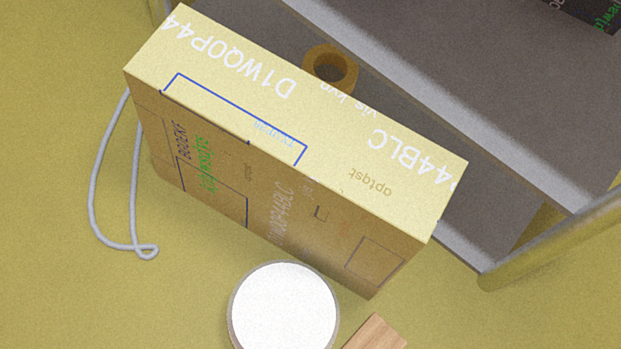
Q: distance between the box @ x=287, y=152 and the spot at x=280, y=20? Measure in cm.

around 27.0 centimeters

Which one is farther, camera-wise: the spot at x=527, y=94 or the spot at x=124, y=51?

the spot at x=124, y=51

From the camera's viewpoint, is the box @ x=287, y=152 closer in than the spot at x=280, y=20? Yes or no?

yes

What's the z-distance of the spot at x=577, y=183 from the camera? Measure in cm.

around 37.3 centimeters

